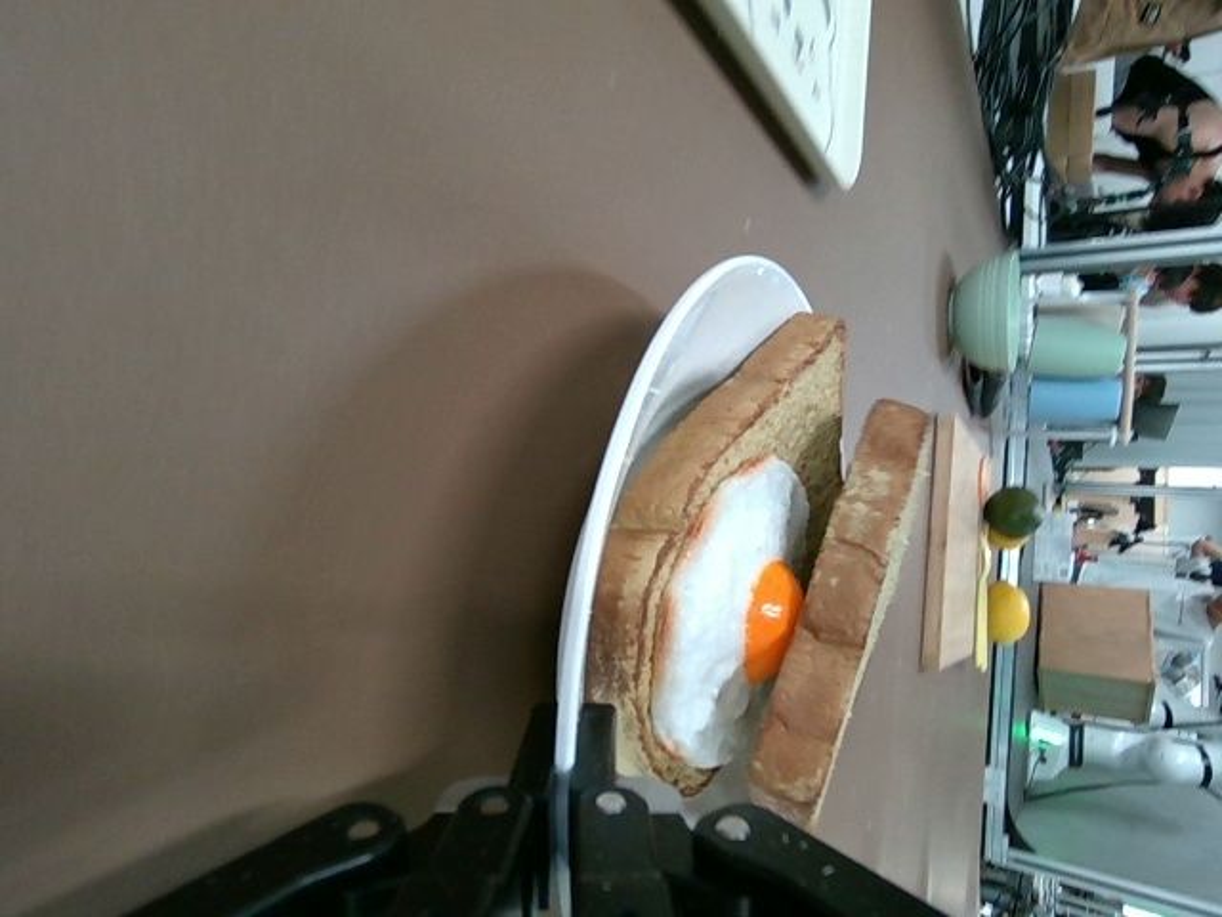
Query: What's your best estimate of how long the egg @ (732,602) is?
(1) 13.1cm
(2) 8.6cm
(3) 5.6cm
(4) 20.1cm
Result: (2) 8.6cm
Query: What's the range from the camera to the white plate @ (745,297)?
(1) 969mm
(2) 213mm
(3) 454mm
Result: (2) 213mm
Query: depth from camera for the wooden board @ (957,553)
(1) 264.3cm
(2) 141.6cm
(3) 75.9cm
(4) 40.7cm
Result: (3) 75.9cm
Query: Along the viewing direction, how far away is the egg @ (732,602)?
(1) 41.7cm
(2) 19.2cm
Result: (2) 19.2cm
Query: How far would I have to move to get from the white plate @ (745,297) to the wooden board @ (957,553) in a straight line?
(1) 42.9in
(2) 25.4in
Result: (2) 25.4in
